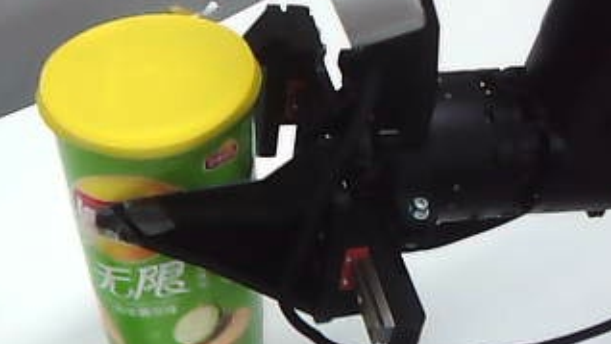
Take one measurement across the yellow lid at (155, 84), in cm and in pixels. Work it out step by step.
True size ~ 7.0 cm
Opposite edges: (37, 103), (257, 69)
Size in the image = sqrt((257 - 37)**2 + (103 - 69)**2) = 223 px
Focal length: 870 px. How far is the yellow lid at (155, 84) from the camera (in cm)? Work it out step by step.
Distance from the camera = focal length * true size / size in the image = 870 * 7.0 / 223 = 27.3 cm
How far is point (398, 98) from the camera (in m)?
0.269
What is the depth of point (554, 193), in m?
0.304
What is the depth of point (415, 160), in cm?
28.4
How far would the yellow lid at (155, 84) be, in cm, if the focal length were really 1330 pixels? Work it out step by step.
Distance from the camera = focal length * true size / size in the image = 1330 * 7.0 / 223 = 41.7 cm
